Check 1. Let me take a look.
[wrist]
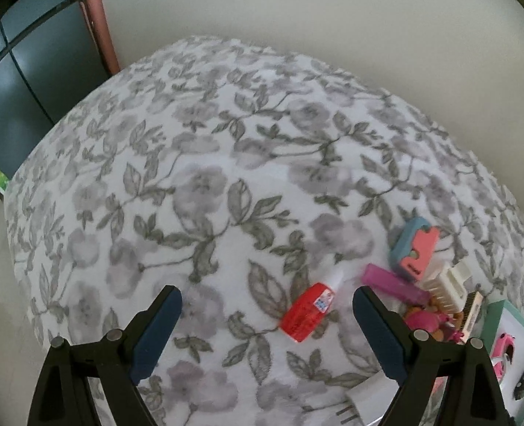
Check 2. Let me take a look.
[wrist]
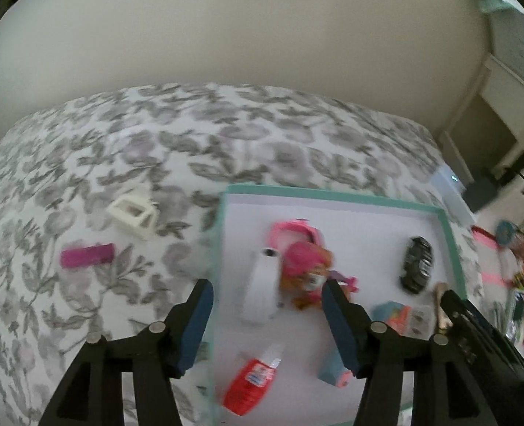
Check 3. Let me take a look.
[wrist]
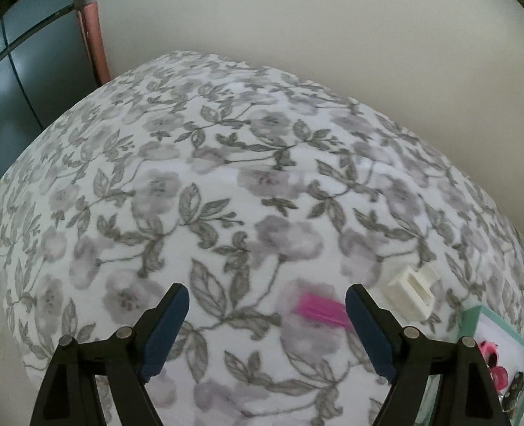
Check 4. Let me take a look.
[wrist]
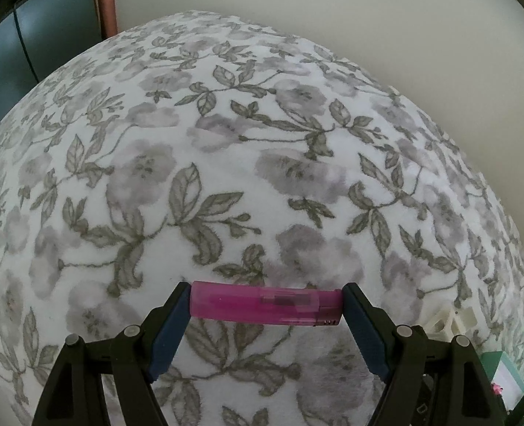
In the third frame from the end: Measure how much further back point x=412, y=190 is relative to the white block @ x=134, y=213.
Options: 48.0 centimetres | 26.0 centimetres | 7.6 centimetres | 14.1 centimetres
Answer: 7.6 centimetres
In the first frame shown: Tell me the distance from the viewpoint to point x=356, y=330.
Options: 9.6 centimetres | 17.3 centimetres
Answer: 17.3 centimetres
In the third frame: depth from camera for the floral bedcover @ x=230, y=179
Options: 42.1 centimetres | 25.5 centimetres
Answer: 25.5 centimetres
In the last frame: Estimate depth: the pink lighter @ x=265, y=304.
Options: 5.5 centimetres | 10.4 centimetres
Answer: 10.4 centimetres
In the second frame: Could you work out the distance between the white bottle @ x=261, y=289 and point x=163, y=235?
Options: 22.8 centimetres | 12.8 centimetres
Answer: 12.8 centimetres
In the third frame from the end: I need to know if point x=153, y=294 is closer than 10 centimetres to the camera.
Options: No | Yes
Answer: No
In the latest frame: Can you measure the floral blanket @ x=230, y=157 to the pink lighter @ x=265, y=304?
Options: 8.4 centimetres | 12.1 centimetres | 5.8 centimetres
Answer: 12.1 centimetres
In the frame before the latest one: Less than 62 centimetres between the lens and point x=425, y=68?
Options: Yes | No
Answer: Yes
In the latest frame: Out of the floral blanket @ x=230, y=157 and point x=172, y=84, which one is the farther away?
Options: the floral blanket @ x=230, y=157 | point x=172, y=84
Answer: point x=172, y=84
